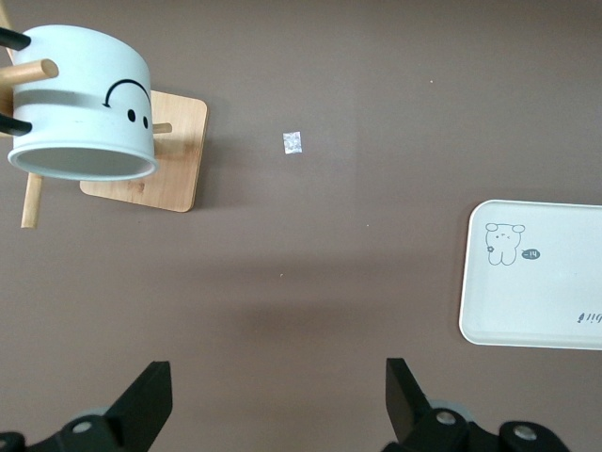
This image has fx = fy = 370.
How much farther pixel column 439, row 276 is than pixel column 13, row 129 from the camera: 32.2 cm.
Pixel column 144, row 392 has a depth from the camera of 12.4 cm.
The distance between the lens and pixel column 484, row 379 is 56.3 cm.
